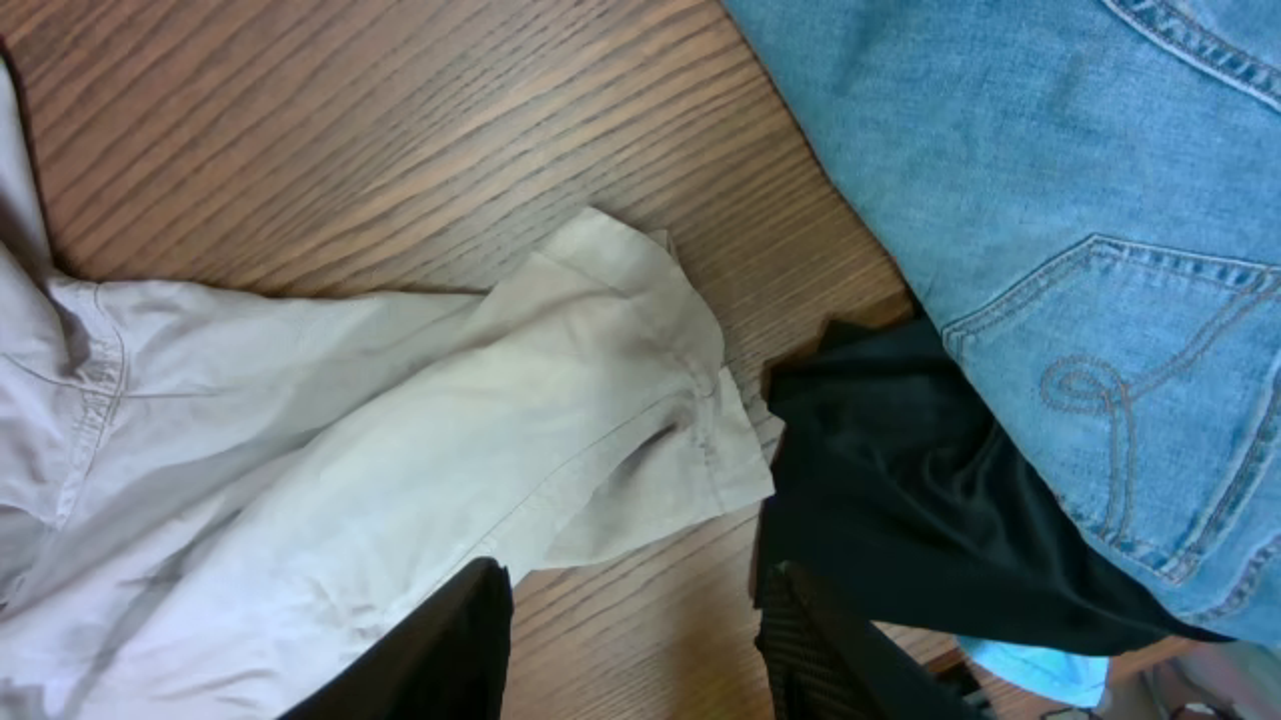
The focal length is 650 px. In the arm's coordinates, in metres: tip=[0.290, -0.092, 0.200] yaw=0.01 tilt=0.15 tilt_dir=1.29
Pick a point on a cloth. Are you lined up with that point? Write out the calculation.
Cloth: at (1043, 133)
Spot straight below the gripper: (618, 313)
Offset right in the image ≈ 0.158 m
Offset up in the image ≈ 0.073 m
Image right, in the arm's axes = (cos(yaw), sin(yaw)) = (cos(0.01), sin(0.01)) = (1.000, 0.010)
Image up, in the arm's axes = (-sin(yaw), cos(yaw)) = (-0.010, 1.000)
Move = offset right × image right + offset up × image up = 0.158 × (1.000, 0.010) + 0.073 × (-0.010, 1.000) = (0.157, 0.075) m
Goal = tip + move = (0.290, -0.092) + (0.157, 0.075) = (0.447, -0.017) m
Distance to move = √(0.157² + 0.075²) = 0.174 m
Lined up (within 0.02 m)? 0.174 ≥ 0.02, so no
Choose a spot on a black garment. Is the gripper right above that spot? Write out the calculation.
Black garment: at (913, 513)
Spot straight below the gripper: (618, 313)
Offset right in the image ≈ 0.143 m
Offset up in the image ≈ -0.100 m
Image right, in the arm's axes = (cos(yaw), sin(yaw)) = (cos(0.01), sin(0.01)) = (1.000, 0.010)
Image up, in the arm's axes = (-sin(yaw), cos(yaw)) = (-0.010, 1.000)
Move = offset right × image right + offset up × image up = 0.143 × (1.000, 0.010) + (-0.100) × (-0.010, 1.000) = (0.144, -0.099) m
Goal = tip + move = (0.290, -0.092) + (0.144, -0.099) = (0.434, -0.191) m
Distance to move = √(0.144² + (-0.099)²) = 0.175 m
Lined up (within 0.02 m)? 0.175 ≥ 0.02, so no
